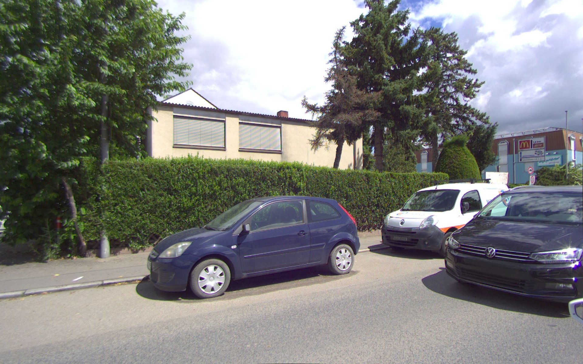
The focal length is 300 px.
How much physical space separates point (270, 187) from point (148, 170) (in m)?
3.24

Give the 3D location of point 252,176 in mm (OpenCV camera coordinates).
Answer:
(-1162, -198, 8448)

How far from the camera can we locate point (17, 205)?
617cm

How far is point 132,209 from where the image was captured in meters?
6.97

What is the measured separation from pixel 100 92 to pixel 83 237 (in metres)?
3.01

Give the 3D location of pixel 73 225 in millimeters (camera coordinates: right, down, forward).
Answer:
(-4741, 860, 6425)

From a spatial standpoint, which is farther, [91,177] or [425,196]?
[425,196]

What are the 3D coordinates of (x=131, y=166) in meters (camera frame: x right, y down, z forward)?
(-3.80, -0.39, 7.01)

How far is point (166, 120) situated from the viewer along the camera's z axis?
16.2 m

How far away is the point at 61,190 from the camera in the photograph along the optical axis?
690cm

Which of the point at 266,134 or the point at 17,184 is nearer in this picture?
the point at 17,184

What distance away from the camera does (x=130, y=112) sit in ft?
29.2

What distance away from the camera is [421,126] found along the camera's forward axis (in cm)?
1465

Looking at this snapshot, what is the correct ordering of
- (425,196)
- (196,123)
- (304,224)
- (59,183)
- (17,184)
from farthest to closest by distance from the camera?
(196,123) → (425,196) → (59,183) → (17,184) → (304,224)

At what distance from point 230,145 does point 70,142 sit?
37.9 ft

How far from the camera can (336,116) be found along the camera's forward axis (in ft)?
38.5

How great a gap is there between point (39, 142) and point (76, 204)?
1.47m

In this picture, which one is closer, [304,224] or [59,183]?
[304,224]

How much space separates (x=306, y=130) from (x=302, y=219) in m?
16.1

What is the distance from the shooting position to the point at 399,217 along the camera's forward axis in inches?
297

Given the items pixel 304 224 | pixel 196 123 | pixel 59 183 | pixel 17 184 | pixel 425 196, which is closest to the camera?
pixel 304 224

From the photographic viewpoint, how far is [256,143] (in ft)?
62.0

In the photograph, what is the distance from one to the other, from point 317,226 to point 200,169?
3.87 meters
